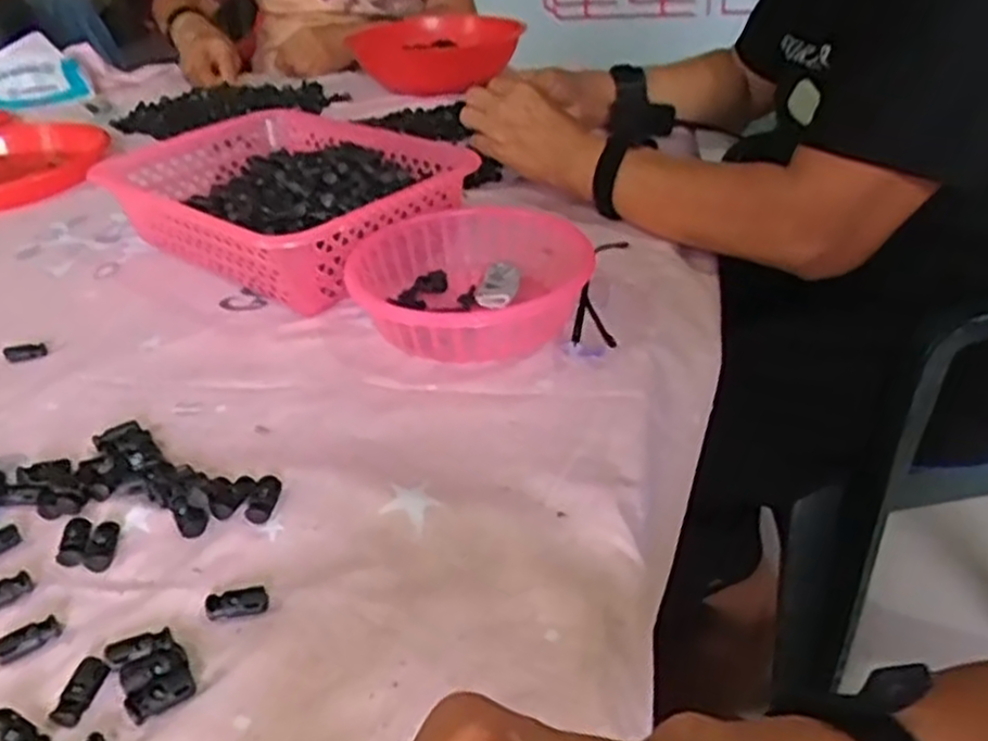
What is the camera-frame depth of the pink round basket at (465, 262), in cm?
60.6
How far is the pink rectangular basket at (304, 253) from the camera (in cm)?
73.3
